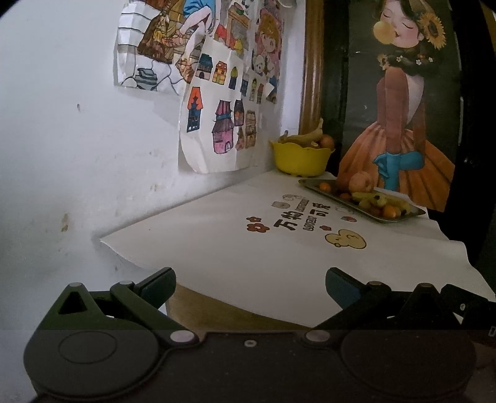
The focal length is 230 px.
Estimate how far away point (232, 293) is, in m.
0.184
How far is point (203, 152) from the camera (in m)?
0.398
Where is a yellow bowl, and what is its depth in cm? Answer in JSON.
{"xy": [295, 160], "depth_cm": 67.6}
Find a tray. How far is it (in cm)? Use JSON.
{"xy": [314, 186], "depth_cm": 54.3}
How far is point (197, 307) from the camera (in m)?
0.185
